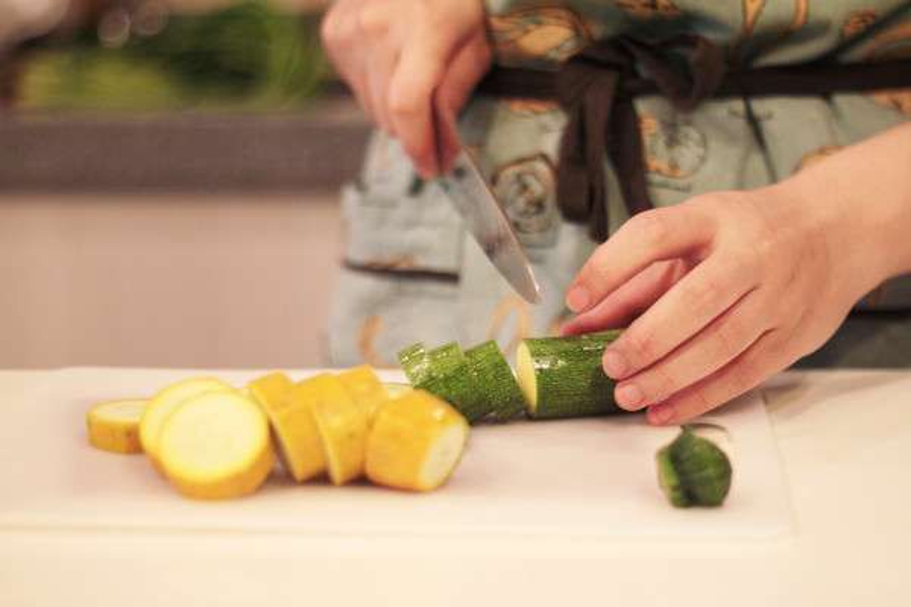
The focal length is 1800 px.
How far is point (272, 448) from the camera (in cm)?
87.2
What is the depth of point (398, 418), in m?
0.86
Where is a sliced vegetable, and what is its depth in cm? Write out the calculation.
Pixel: (216, 446)
Opposite edges: (158, 451), (269, 442)
Size in pixels = √((269 − 158)² + (451 − 442)²) = 111 px
Physical size ≈ 5.3 cm
Depth = focal length × physical size / size in pixels = 1800 × 5.3 / 111 = 85.9 cm
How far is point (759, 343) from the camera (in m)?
0.94
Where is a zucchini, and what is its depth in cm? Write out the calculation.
Pixel: (565, 375)
Opposite edges: (516, 366), (614, 384)
Size in pixels = √((614 − 516)² + (384 − 366)²) = 100 px
Physical size ≈ 5.1 cm
Depth = focal length × physical size / size in pixels = 1800 × 5.1 / 100 = 91.8 cm
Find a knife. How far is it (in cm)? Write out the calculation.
Pixel: (489, 225)
Opposite edges: (453, 163), (535, 302)
Size in pixels = √((535 − 453)² + (302 − 163)²) = 161 px
Physical size ≈ 9.3 cm
Depth = focal length × physical size / size in pixels = 1800 × 9.3 / 161 = 104.0 cm
